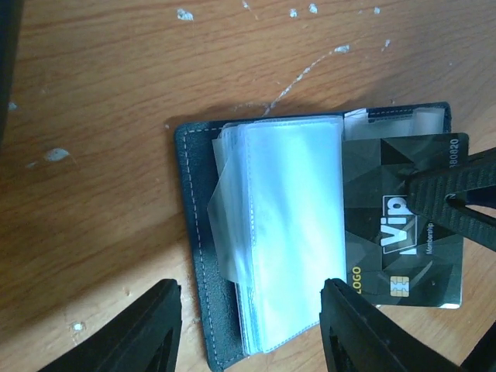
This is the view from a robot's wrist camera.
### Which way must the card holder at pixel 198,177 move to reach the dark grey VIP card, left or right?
right

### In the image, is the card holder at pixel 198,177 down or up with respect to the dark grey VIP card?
up

